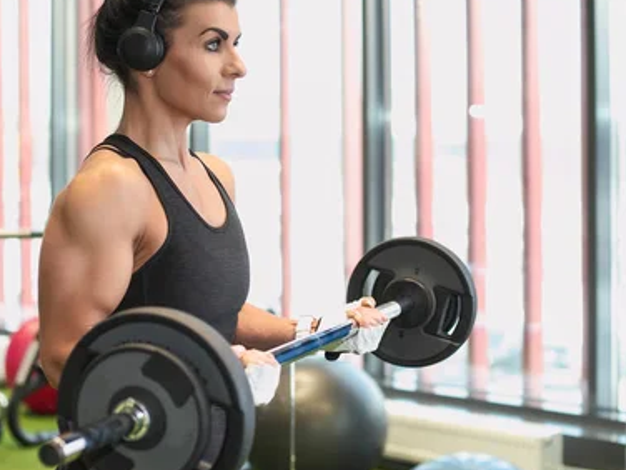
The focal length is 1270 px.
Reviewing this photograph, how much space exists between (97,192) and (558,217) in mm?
3161

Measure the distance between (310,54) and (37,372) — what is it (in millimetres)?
1369

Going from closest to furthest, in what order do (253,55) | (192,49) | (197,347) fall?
1. (197,347)
2. (192,49)
3. (253,55)

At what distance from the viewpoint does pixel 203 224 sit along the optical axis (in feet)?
5.67

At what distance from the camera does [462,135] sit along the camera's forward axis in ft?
15.6

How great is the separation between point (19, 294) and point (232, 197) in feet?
3.91

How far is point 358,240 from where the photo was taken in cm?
445

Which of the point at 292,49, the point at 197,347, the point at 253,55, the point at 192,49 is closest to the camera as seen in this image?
the point at 197,347

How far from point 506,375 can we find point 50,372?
120 inches

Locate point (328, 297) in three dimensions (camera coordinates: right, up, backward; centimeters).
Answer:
(5, -21, -421)

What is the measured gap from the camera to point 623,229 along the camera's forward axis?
389 centimetres

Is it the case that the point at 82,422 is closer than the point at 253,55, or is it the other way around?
the point at 82,422

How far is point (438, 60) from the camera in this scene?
4.65m

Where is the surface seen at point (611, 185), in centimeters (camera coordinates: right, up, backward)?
(104, 17, -444)

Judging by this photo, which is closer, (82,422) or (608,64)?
(82,422)

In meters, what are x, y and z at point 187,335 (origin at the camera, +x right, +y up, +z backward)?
(-0.13, -0.11, -1.35)

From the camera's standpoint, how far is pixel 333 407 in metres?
3.94

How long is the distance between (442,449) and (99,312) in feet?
9.24

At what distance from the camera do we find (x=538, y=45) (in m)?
4.53

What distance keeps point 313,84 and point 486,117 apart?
2.41ft

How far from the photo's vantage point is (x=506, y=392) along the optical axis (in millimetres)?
4404

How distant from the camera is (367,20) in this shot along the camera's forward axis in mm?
4265
